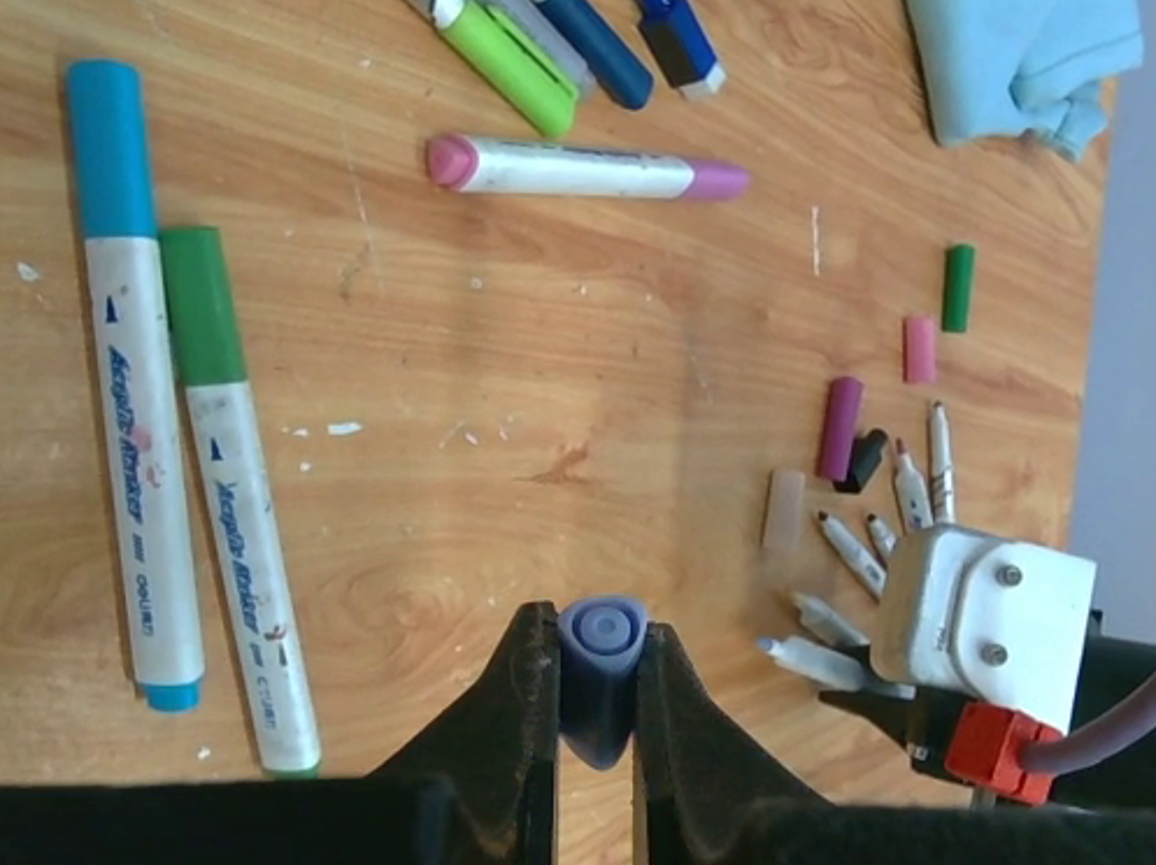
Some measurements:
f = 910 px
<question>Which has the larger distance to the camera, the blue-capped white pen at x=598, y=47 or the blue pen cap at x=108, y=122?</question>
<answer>blue-capped white pen</answer>
